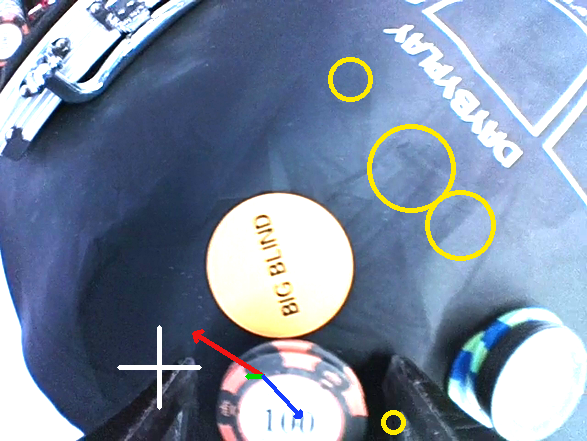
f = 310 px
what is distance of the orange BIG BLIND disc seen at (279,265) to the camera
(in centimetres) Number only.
10.1
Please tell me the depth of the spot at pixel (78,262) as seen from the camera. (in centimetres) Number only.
11.7
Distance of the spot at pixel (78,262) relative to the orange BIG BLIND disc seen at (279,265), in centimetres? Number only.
9.3
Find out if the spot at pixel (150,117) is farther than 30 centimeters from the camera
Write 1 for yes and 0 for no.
0
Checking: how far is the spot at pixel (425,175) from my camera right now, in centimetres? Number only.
10.2
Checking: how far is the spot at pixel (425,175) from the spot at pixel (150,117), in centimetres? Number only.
11.4
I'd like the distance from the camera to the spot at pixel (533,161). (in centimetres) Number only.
9.6
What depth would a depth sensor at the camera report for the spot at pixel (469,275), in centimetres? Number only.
9.5
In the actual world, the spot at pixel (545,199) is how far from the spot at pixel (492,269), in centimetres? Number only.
3.7
